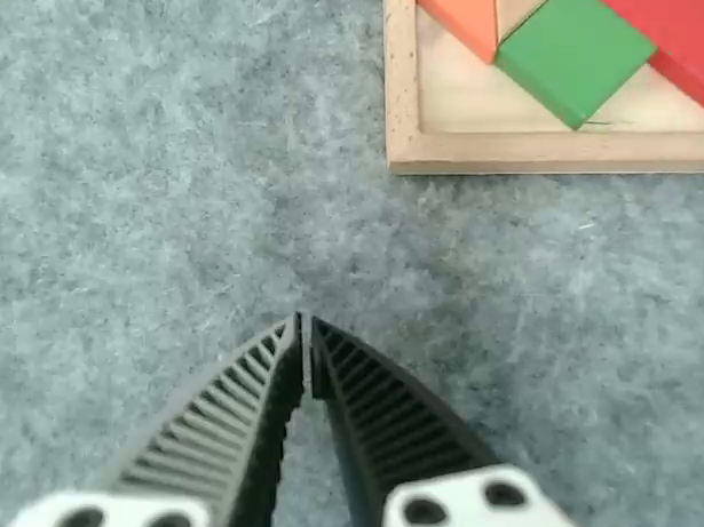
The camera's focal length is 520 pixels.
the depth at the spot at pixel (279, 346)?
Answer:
11.5 cm
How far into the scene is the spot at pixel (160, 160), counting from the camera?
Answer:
15.2 cm
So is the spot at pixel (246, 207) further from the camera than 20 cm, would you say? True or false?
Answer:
false
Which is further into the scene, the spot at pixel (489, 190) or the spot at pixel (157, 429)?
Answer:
the spot at pixel (489, 190)
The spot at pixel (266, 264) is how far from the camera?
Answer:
14.9 cm
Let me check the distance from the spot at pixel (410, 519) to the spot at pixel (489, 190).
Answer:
10.5 cm
